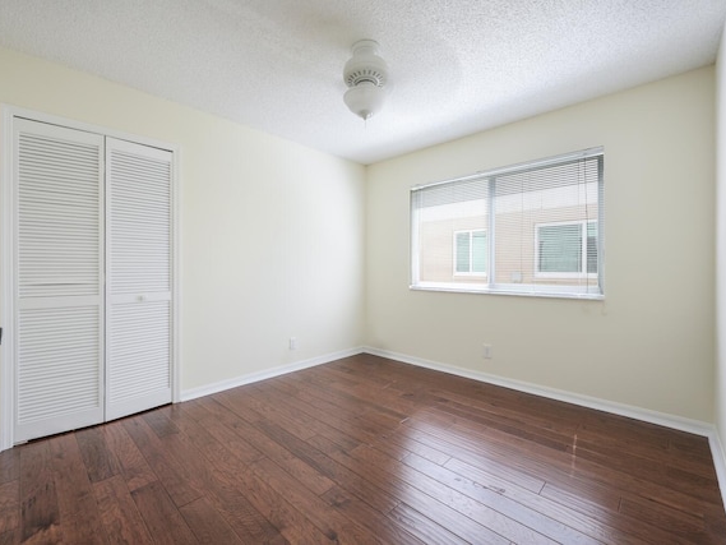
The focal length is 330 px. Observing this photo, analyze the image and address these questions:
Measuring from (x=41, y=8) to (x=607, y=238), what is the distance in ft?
13.1

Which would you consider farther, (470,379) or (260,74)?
(470,379)

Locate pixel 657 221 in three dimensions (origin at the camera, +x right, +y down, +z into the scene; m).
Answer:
(2.15, -0.37, 2.51)

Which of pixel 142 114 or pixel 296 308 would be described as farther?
pixel 296 308

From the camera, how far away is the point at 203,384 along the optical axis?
296 centimetres

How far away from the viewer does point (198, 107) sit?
2.87 meters

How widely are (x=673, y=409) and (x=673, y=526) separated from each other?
1.25 meters

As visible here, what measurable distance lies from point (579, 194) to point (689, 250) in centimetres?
83

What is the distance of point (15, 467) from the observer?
73.2 inches

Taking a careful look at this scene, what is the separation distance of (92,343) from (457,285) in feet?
11.0

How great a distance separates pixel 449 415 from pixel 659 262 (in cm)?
190

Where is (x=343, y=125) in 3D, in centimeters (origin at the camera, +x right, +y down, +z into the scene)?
(-19, -143, 323)

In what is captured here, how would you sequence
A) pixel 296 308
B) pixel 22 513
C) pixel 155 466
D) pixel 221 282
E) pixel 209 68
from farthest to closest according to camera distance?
pixel 296 308
pixel 221 282
pixel 209 68
pixel 155 466
pixel 22 513

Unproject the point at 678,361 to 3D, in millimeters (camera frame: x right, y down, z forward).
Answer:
(2223, 631, 2432)

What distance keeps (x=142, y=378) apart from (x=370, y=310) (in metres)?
2.69

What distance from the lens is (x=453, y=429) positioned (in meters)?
2.40

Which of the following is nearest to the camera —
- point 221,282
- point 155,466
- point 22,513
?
point 22,513

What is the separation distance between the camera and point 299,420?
251 cm

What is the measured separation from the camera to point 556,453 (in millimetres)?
2099

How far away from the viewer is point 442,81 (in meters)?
2.47

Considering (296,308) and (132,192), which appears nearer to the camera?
(132,192)

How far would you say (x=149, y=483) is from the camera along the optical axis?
1761mm

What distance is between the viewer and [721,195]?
2086mm
